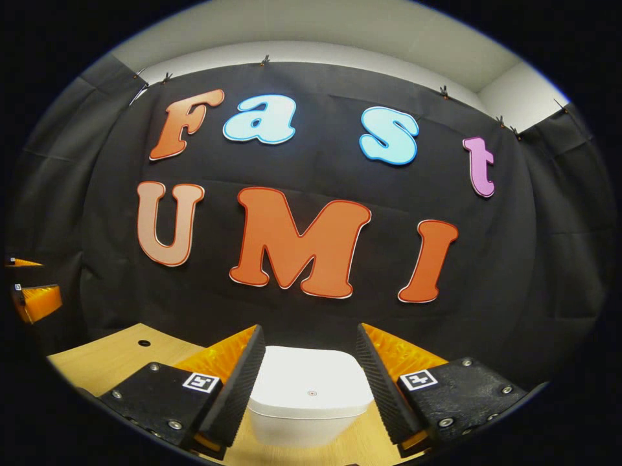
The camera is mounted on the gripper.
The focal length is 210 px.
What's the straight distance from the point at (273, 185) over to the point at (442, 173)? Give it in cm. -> 50.7
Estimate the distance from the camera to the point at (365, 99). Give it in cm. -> 52.1
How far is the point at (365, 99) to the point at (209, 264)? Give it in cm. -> 75.3
